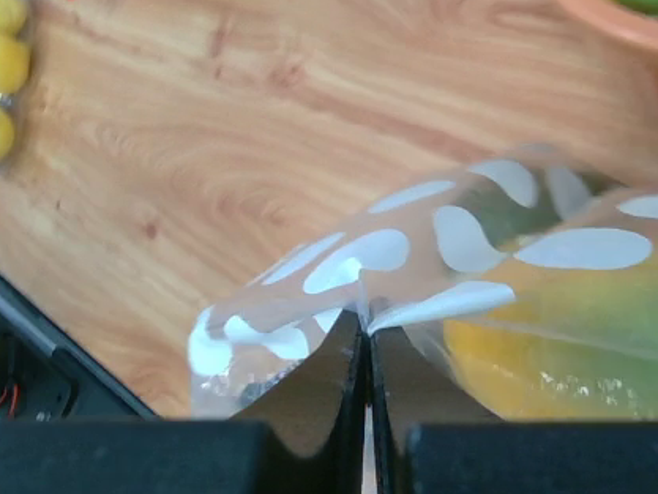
(1) If you measured from the camera, would the surface at (27, 202) or the surface at (139, 253) be closer?
Solution: The surface at (139, 253)
(2) depth of the surface at (620, 147)
Solution: 32.8 centimeters
(3) I need to know which is nearer the camera, the surface at (381, 415) or the surface at (262, 106).
Solution: The surface at (381, 415)
